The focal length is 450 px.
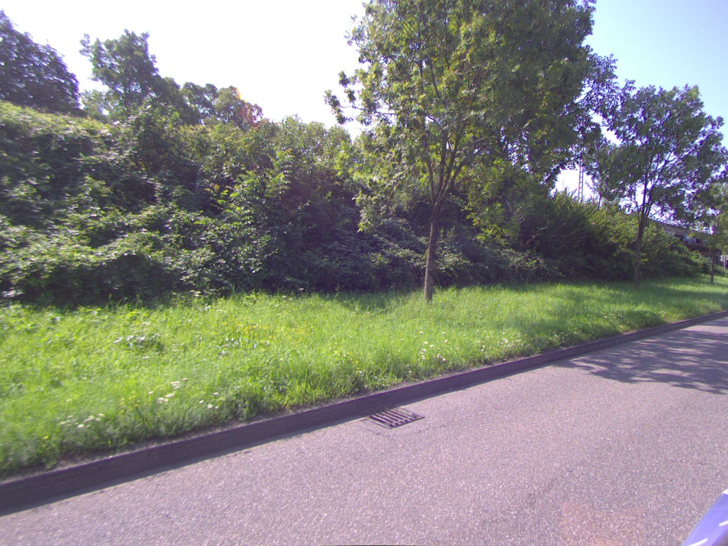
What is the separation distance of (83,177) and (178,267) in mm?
4671

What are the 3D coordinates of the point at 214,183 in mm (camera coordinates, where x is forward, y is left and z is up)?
(13842, 4557, 2620)

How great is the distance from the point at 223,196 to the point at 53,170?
4.32 m

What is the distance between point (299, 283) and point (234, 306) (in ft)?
8.60

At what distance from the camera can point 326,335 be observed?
7388 mm

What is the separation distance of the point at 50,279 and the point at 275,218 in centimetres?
590

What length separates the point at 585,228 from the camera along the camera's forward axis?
2452 centimetres

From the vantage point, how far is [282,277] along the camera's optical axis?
37.7 feet

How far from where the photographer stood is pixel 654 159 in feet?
67.6

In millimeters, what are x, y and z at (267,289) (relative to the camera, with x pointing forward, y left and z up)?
(11765, 2490, -412)

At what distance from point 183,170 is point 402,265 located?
7564 millimetres

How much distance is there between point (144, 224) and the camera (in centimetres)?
1140

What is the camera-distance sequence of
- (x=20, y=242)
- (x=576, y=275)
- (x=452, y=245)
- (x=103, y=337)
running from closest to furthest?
(x=103, y=337) → (x=20, y=242) → (x=452, y=245) → (x=576, y=275)

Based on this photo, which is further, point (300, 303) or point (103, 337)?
point (300, 303)

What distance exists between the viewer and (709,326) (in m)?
11.5

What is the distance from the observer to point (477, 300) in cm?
1292

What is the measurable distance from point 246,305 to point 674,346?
8.50 metres

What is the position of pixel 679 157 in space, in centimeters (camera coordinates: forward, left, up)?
(1918, -1370, 481)

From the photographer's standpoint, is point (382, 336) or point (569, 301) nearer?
point (382, 336)

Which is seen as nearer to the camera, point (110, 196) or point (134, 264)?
point (134, 264)

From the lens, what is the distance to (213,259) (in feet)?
35.9

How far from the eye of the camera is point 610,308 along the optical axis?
11.8 m

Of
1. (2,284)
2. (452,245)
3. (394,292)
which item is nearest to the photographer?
(2,284)
